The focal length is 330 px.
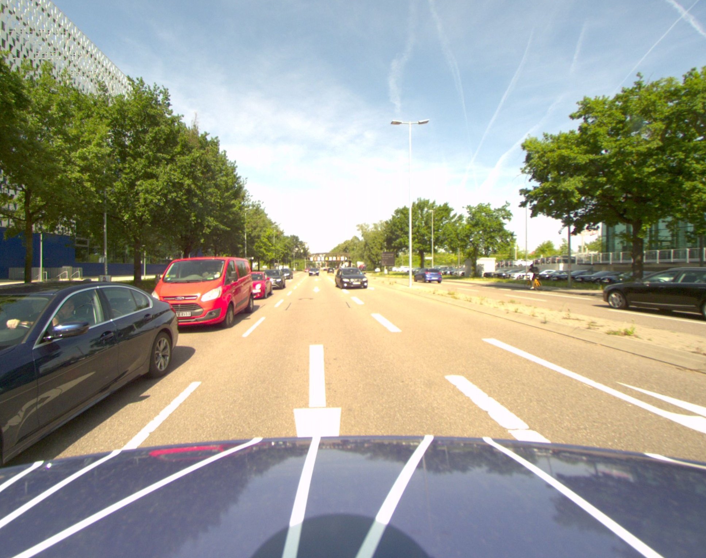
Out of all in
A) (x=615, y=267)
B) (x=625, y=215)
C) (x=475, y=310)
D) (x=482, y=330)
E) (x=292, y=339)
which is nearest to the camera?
(x=292, y=339)

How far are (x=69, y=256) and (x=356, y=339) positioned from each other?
4177 centimetres

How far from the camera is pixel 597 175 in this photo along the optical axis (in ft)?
65.5

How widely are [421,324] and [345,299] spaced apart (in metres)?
7.81

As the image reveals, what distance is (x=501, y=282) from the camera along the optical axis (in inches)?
1309

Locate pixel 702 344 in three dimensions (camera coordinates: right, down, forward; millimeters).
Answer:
(6731, 1265, 7333)

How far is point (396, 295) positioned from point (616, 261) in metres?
38.7

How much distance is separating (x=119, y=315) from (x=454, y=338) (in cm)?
641

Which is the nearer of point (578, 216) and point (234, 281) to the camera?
point (234, 281)

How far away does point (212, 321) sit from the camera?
7749 millimetres

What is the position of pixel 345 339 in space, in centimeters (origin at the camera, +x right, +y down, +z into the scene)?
(-23, 137, 763)

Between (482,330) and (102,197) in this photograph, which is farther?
(102,197)

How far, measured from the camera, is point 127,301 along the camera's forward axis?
164 inches

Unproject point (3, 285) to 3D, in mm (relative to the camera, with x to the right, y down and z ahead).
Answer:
(-26257, 526, 22183)

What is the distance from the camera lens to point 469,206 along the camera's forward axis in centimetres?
4048

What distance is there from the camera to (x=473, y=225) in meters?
38.8

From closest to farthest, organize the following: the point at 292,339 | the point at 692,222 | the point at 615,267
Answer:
the point at 292,339 < the point at 692,222 < the point at 615,267

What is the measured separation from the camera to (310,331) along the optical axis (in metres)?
8.64

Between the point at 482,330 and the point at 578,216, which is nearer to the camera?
the point at 482,330

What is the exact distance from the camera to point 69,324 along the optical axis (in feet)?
10.9

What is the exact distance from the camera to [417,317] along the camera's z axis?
10643mm

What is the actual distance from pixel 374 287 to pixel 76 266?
115ft

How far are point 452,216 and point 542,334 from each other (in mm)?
54769
